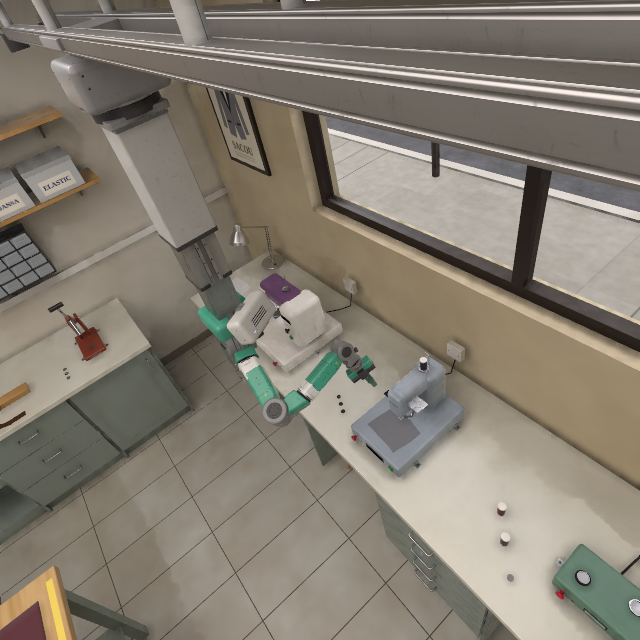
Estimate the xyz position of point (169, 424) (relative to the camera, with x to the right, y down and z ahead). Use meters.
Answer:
(-1.137, 0.789, 3.233)

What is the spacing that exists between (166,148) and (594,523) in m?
1.878

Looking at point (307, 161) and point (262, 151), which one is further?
point (262, 151)

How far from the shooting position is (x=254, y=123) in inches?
91.39

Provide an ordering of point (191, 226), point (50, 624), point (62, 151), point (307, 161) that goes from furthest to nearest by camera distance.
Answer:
point (62, 151) → point (307, 161) → point (50, 624) → point (191, 226)

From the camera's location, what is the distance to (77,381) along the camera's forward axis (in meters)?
2.598

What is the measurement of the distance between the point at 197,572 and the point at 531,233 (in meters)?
2.449

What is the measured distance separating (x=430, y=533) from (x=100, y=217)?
2.695 metres

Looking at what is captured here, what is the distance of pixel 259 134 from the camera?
7.769ft

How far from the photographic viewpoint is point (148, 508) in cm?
278.6

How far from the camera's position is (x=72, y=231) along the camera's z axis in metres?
2.786

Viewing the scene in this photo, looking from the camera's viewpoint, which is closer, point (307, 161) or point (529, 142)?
point (529, 142)

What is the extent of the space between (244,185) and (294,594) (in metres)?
2.516

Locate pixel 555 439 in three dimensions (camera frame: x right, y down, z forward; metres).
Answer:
(0.970, 0.492, 1.763)

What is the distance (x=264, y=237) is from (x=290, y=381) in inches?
54.20

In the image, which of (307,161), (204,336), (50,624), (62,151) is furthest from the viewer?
(204,336)

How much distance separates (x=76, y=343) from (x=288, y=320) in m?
1.625

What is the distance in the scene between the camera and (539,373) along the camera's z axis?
166.3 centimetres

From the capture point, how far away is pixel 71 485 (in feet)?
9.467

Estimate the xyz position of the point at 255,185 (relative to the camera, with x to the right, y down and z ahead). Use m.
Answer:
(-0.424, -0.885, 2.816)

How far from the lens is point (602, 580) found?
1343mm

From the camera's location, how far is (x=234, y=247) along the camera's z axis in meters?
3.597

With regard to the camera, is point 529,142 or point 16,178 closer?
point 529,142
